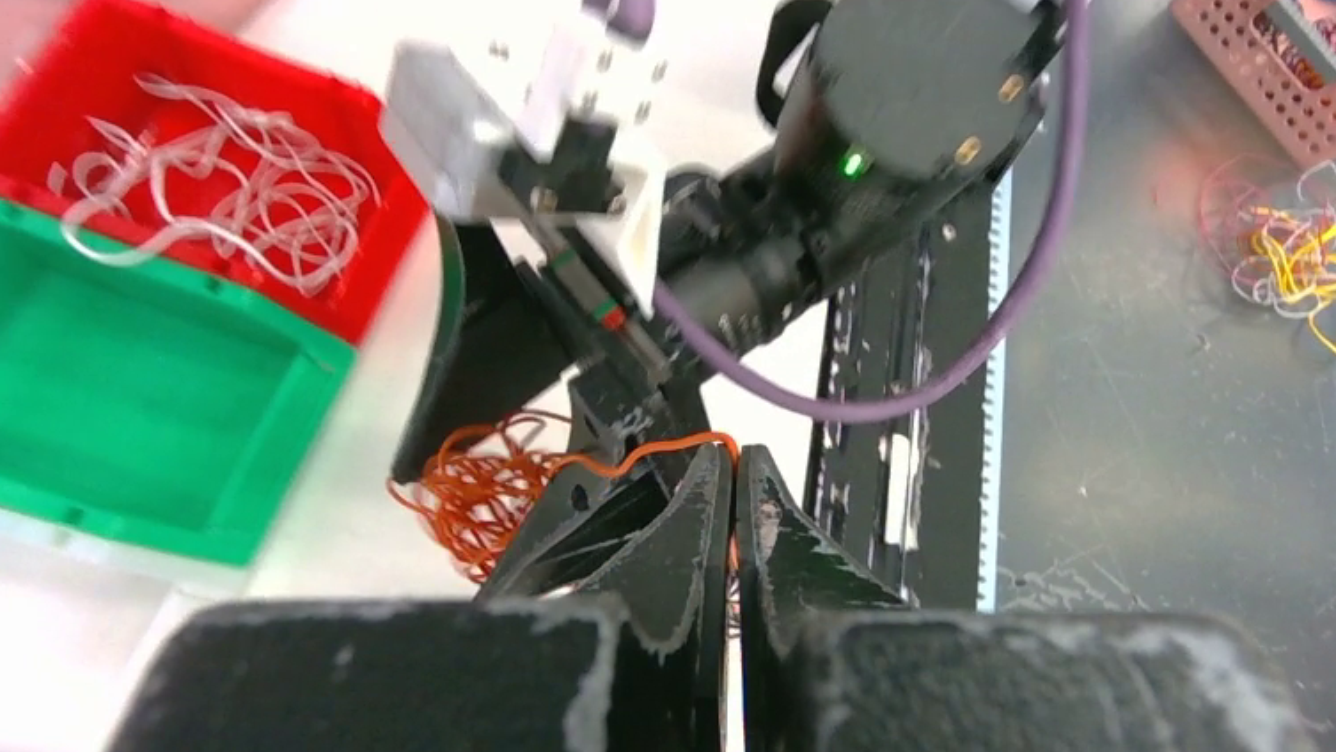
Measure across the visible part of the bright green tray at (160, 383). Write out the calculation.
Actual size ≈ 12.2 cm
Edge pixels: (77, 528), (172, 263)
Size in pixels = √((172 - 77)² + (528 - 263)²) = 282 px
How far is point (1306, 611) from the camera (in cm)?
55.2
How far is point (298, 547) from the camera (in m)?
0.405
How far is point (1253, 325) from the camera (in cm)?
61.3
